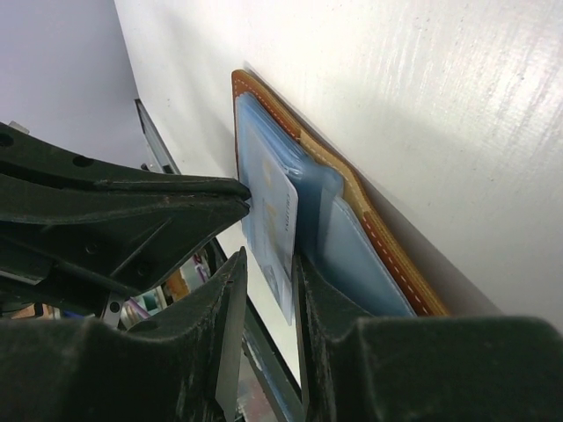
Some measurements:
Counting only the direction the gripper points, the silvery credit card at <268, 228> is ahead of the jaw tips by 17 millimeters.
